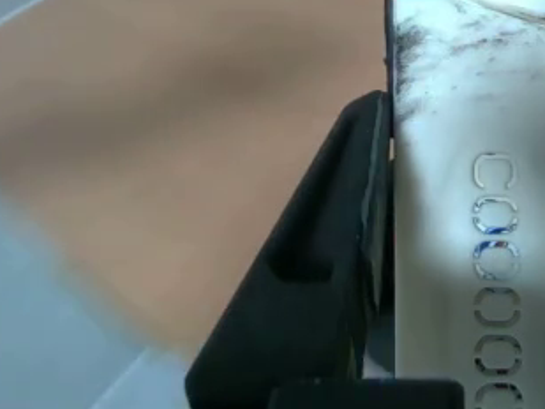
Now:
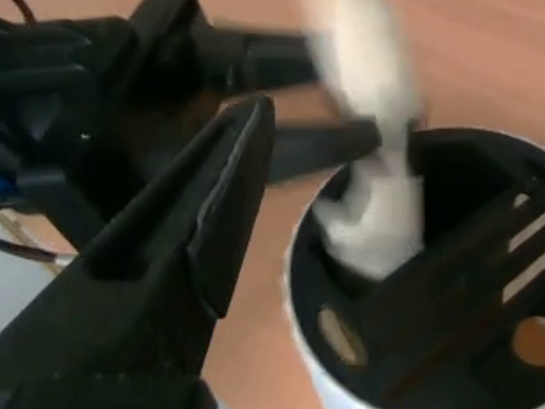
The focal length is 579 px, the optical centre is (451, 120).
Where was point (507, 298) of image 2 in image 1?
hidden
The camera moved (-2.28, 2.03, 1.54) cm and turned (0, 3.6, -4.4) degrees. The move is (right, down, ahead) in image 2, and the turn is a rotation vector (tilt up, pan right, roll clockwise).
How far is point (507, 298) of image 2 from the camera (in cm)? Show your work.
Same point in image 1: hidden, so can't triangulate
Depth ≈ 23.7 cm
